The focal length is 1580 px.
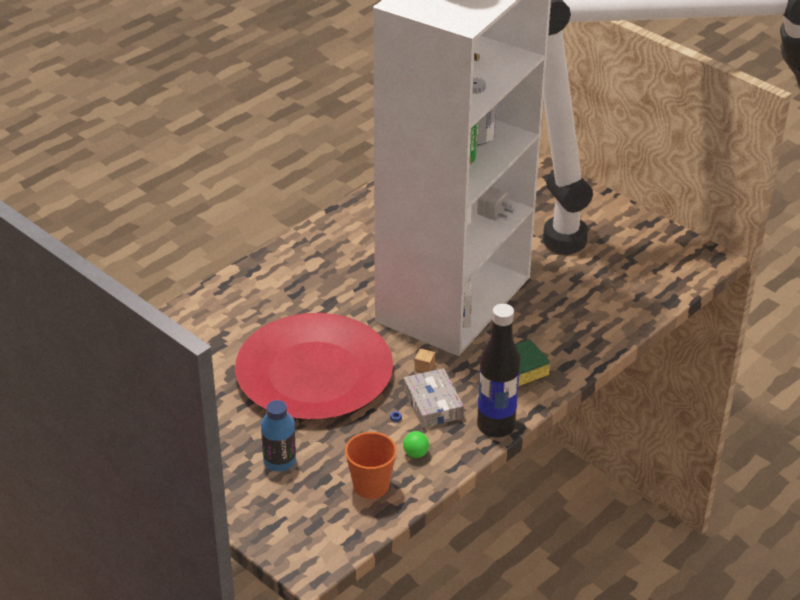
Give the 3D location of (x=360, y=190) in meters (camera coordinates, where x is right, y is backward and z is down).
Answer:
(-0.073, -2.934, -0.203)

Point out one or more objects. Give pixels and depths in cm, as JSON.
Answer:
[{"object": "bottle", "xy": [499, 377], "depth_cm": 235.7}, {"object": "cup", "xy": [371, 463], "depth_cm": 236.3}]

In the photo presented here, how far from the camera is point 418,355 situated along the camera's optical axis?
8.343ft

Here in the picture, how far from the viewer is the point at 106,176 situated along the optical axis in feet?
13.74

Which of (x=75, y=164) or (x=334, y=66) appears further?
(x=334, y=66)

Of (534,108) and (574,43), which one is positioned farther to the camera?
(574,43)

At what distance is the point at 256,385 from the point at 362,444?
25.0cm

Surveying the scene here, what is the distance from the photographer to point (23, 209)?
13.359 ft

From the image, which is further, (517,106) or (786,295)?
(786,295)

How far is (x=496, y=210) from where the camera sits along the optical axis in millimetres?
2591

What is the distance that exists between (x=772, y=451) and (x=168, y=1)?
2.48m

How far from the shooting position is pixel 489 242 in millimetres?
2564

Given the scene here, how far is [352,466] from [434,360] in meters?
0.33

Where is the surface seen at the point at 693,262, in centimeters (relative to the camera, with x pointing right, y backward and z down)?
(51.5, -277.5, -6.6)

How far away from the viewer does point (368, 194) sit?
2925 millimetres

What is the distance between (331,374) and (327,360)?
3.4cm

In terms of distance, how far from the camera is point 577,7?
8.129ft

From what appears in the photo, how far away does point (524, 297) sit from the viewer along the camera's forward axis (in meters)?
2.70
